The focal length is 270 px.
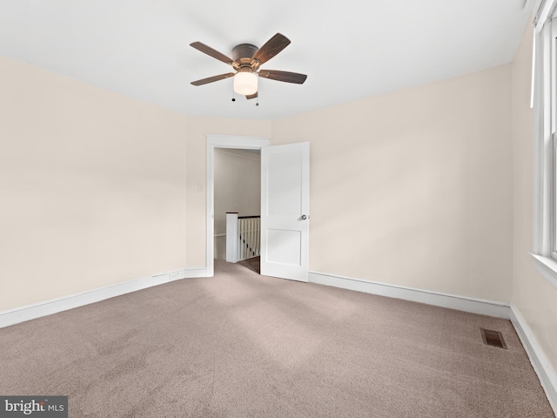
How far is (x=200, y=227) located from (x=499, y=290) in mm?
3778

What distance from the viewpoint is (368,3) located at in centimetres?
187

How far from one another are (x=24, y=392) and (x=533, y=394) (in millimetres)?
2952

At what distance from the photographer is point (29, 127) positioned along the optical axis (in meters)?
2.66

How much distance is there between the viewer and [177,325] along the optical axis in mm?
2512

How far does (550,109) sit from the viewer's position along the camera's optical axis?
176 centimetres

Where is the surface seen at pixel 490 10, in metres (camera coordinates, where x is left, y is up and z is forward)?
(-1.51, 1.42, 1.93)

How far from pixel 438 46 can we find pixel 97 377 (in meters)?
3.63

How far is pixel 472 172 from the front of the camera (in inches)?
111

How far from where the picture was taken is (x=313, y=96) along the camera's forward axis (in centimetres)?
346

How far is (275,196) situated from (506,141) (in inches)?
111

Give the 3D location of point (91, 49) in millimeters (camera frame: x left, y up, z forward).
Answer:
(1665, 1425, 2420)

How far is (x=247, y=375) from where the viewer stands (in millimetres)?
1741

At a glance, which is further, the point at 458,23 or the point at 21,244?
the point at 21,244

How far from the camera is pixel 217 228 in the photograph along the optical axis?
21.8 feet

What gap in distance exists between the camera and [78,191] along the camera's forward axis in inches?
119

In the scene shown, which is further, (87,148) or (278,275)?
(278,275)

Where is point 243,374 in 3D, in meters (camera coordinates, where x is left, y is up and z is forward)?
(0.23, -1.07, 1.76)

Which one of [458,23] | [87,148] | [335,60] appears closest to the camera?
[458,23]

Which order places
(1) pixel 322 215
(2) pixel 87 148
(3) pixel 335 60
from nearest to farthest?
(3) pixel 335 60 < (2) pixel 87 148 < (1) pixel 322 215

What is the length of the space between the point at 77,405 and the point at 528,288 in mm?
3113

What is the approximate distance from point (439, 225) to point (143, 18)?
11.0ft

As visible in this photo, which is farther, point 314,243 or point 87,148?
point 314,243
